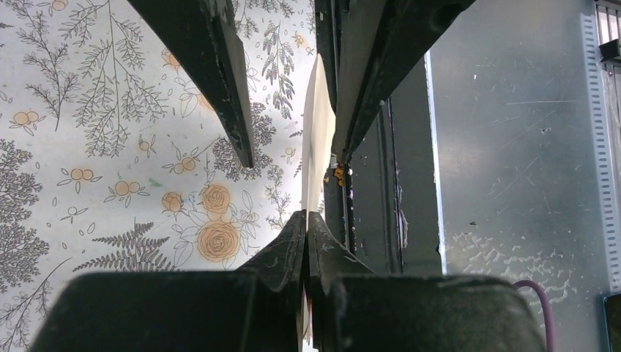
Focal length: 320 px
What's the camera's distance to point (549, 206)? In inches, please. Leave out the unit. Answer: 18.5
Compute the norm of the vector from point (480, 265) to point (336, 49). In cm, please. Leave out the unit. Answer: 33.4
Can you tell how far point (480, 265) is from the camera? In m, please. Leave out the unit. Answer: 0.415
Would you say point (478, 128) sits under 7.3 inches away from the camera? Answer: no
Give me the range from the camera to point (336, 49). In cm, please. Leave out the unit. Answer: 37.2
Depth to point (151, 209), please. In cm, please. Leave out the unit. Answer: 28.8
